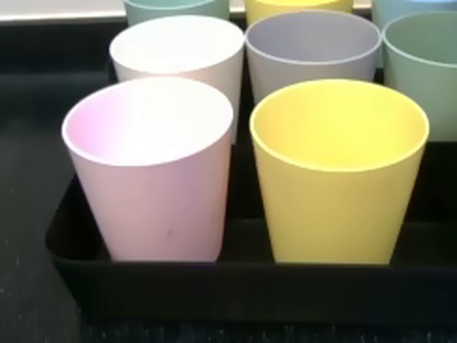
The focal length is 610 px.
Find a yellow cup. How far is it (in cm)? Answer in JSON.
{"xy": [341, 129], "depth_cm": 28.6}
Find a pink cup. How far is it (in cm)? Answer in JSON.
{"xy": [149, 127], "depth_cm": 28.5}
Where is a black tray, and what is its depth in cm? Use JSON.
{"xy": [424, 291], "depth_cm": 25.5}
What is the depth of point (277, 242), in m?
0.269
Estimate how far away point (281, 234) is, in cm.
26.2
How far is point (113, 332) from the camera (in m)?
0.283
